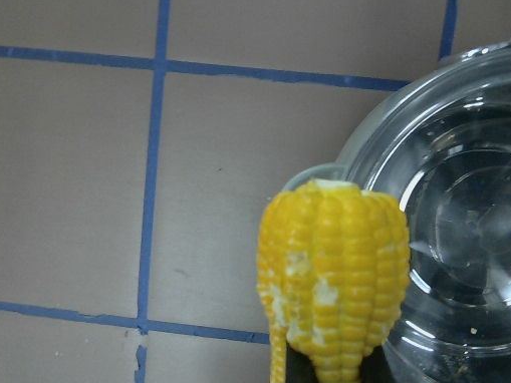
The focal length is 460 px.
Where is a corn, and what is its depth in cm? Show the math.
Location: (331, 244)
Opposite edges: (264, 307), (399, 312)
Apparent span = √((399 − 264)² + (312 − 307)²) = 135 px
Physical span ≈ 4.3 cm
Depth = focal length × physical span ÷ apparent span = 460 × 4.3 ÷ 135 = 14.7 cm
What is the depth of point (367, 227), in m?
0.139
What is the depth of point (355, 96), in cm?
39.7
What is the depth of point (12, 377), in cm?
45.4
